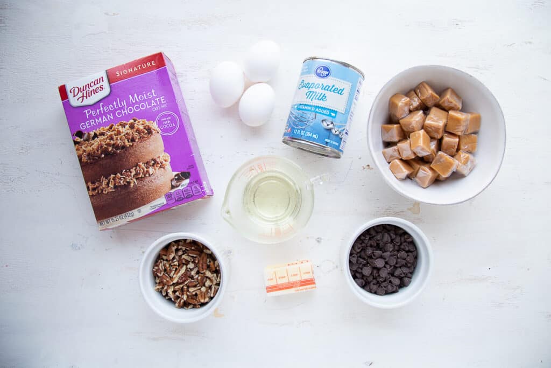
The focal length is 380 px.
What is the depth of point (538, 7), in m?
0.513
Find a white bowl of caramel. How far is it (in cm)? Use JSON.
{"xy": [396, 134], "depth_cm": 45.0}
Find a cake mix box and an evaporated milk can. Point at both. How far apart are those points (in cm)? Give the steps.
Cake mix box: at (135, 140), depth ≈ 46.4 cm
Evaporated milk can: at (323, 106), depth ≈ 43.4 cm
Offset in the image plane ≈ 22.9 cm
Depth offset = 46.4 - 43.4 = 3.0 cm
Distance = √(offset in the image plane² + depth offset²) = √(22.9² + 3.0²) = 23.1 cm
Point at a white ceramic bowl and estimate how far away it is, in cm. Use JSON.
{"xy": [470, 104], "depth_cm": 45.8}
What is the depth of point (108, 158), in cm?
46.5
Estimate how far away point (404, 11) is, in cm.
51.2
